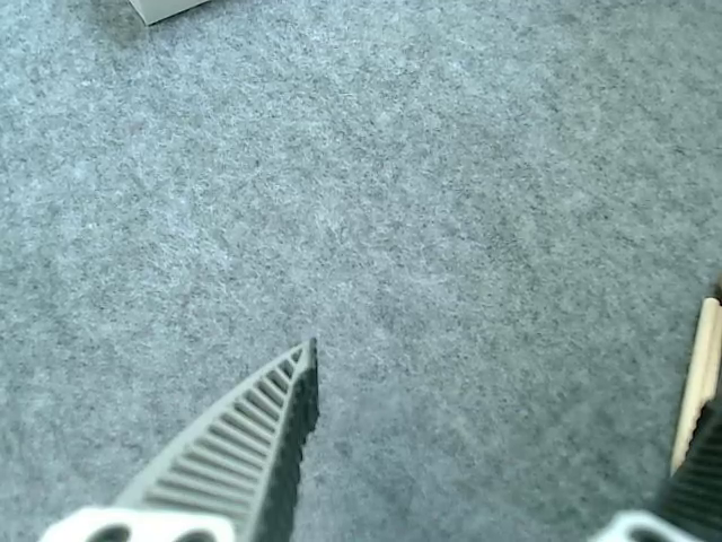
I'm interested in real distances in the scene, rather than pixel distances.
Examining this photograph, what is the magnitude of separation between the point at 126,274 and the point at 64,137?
6.3cm

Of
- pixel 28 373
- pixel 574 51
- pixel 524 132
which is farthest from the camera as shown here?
pixel 574 51

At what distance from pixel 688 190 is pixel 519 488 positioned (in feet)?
0.506

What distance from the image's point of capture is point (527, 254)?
20.6 cm

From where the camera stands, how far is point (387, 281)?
0.194m

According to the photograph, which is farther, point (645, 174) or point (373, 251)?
point (645, 174)

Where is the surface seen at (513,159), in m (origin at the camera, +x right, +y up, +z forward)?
(0.067, 0.049, 0.221)

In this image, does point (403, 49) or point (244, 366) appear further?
point (403, 49)

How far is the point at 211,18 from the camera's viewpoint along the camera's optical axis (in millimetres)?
227

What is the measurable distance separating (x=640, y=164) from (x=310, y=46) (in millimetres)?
157

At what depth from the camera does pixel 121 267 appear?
0.600ft

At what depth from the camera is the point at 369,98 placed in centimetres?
22.3

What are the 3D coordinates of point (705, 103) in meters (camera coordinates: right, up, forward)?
(0.170, 0.083, 0.249)

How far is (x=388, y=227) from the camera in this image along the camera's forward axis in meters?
0.202

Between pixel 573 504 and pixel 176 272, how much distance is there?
6.33 inches

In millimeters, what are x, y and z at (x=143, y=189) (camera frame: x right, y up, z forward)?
(-82, 32, 195)

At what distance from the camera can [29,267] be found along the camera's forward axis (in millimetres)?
179

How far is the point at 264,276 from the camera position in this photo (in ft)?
0.620

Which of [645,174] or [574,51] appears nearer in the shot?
[645,174]

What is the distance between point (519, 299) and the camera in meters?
0.199

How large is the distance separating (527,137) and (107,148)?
175 mm

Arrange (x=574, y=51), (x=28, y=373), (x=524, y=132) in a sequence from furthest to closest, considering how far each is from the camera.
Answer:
(x=574, y=51)
(x=524, y=132)
(x=28, y=373)

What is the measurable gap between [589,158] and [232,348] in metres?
0.173
